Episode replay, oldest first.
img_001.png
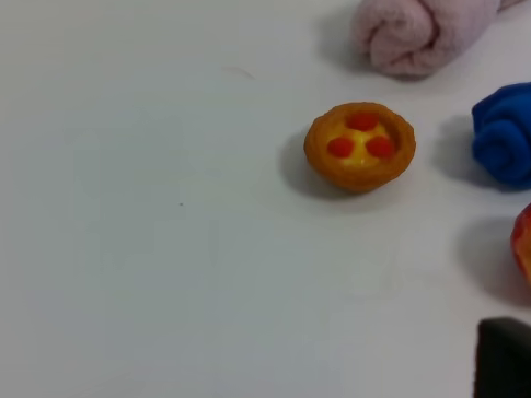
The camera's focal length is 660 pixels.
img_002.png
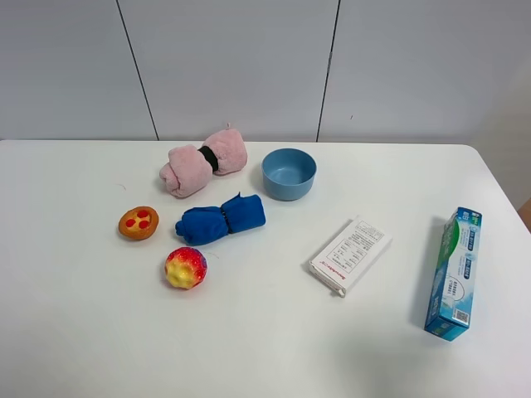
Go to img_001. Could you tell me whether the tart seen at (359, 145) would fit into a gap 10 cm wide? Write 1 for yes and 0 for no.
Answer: 1
